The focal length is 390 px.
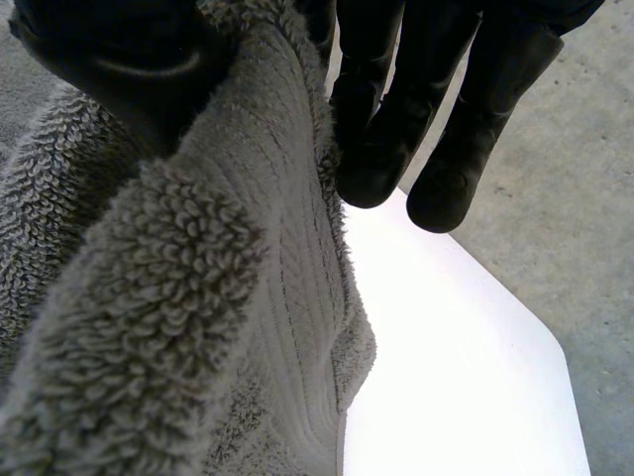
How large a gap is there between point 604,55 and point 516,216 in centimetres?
23.9

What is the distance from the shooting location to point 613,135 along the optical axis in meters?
0.53

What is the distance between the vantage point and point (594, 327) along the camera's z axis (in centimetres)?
60.1

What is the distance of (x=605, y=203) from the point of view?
55.1cm

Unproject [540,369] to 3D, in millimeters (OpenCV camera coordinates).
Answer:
(303, 180, 516)

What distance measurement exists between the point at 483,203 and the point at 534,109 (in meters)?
0.15

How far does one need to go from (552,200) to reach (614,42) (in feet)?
0.71

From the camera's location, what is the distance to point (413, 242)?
0.56m

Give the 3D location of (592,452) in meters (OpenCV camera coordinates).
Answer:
(0.472, 0.368, 0.654)

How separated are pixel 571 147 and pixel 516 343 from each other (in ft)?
0.94

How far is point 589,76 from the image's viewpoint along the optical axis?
0.52 m

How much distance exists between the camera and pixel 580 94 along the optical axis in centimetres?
52.9

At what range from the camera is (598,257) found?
22.55 inches

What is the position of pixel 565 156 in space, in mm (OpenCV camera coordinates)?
(362, -113, 557)

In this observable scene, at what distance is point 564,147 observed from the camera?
55.4 cm

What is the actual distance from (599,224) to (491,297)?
18.6 cm

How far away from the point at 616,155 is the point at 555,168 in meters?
0.07

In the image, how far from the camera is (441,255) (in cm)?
57.6
